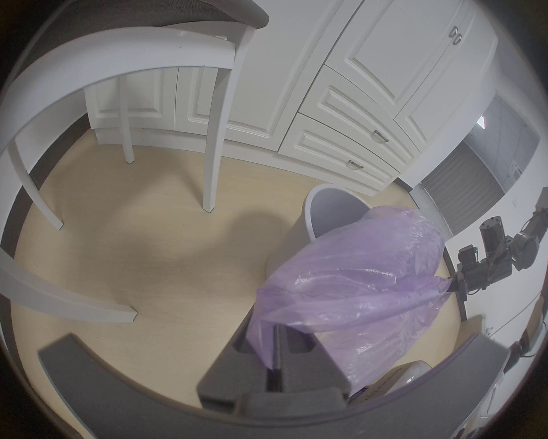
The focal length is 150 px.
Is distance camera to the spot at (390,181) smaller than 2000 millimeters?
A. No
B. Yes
B.

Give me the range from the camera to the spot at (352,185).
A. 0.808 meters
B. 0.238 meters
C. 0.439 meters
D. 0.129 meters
A.

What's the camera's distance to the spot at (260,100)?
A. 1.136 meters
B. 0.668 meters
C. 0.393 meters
C.

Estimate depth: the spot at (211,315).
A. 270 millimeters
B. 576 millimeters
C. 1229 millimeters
A.

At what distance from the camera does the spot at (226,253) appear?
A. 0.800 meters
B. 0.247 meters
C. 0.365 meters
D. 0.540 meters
C.

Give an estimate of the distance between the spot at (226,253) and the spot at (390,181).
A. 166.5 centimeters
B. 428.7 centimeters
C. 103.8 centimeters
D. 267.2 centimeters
C.

